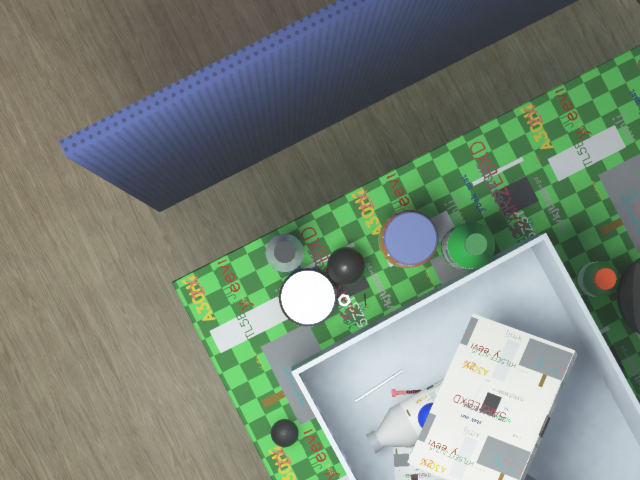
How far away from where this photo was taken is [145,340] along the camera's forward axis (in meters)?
3.61

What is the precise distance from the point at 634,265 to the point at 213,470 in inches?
47.87

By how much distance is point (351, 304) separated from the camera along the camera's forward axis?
2700 mm

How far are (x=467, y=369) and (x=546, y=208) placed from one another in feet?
0.96

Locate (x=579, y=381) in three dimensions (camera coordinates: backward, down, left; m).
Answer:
(-2.699, 0.208, -0.381)

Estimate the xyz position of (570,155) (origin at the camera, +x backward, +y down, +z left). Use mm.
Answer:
(-2711, -125, -369)

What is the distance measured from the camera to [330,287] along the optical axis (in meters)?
2.67

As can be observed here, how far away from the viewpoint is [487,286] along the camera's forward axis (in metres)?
2.70

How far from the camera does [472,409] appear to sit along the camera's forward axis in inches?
100.49

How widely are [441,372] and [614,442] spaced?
274 mm

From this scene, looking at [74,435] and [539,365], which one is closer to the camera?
[539,365]

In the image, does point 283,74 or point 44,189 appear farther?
point 44,189

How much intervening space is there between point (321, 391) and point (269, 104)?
1.398 ft

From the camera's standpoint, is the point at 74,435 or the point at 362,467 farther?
the point at 74,435

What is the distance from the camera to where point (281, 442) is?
2.66m

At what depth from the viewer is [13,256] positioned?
3.61 metres

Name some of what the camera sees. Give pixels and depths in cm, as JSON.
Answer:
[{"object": "bottle", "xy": [597, 279], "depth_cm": 259.8}]

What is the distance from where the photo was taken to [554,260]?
2.54 meters
